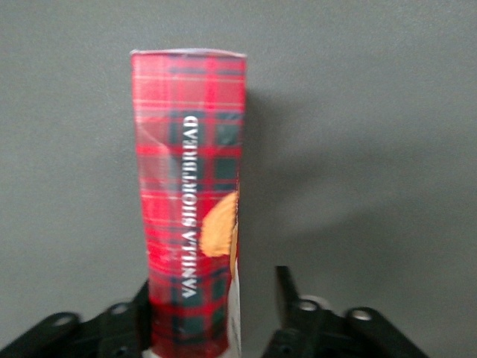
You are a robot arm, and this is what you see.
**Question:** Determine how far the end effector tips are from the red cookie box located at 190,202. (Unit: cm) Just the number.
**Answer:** 7.1

